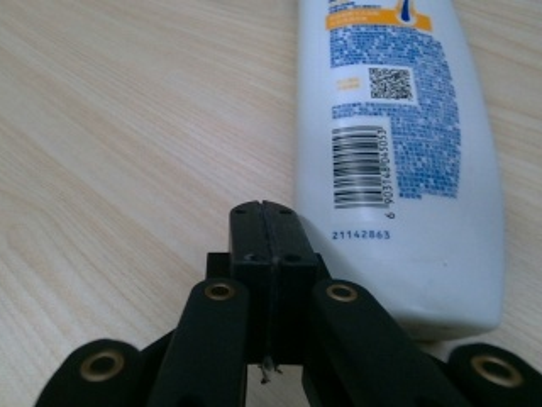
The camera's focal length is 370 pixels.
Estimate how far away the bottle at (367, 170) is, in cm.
11.1
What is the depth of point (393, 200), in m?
0.11
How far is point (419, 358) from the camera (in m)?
0.05
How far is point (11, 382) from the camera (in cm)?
12.9
